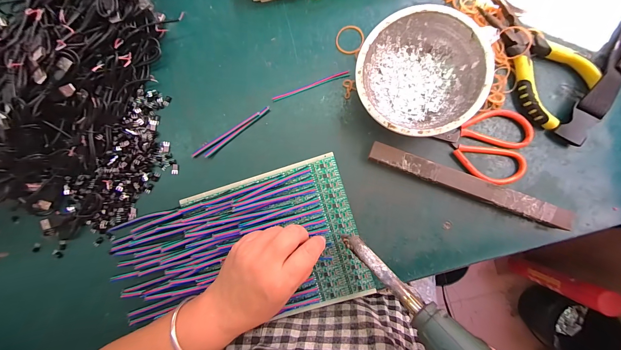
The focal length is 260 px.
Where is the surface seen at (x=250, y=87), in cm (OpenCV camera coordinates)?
(-7.3, -10.7, 31.9)

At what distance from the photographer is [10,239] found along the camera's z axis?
1.085 ft

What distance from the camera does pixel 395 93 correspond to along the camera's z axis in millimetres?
299

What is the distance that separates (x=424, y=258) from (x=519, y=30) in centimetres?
26.8

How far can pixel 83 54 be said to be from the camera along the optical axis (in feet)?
0.997

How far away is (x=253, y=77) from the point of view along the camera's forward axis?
0.319m

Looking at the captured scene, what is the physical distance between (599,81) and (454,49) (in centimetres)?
14.8

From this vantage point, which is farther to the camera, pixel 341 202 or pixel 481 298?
pixel 481 298

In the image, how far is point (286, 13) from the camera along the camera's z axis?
12.57 inches

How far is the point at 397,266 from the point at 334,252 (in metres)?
0.073

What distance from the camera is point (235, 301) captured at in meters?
0.243

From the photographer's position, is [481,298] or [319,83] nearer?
[319,83]

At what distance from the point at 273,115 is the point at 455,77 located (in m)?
0.210

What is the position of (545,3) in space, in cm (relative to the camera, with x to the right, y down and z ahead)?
(25.8, -18.8, 28.7)

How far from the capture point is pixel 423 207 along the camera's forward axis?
0.296m

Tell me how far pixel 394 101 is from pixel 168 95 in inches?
10.79

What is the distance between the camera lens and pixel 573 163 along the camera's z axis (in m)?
0.285

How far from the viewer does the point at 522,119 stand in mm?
284

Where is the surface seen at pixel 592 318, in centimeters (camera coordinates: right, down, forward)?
(87.3, 44.2, 80.9)

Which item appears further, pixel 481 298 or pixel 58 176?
pixel 481 298

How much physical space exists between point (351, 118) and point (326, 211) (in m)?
0.113
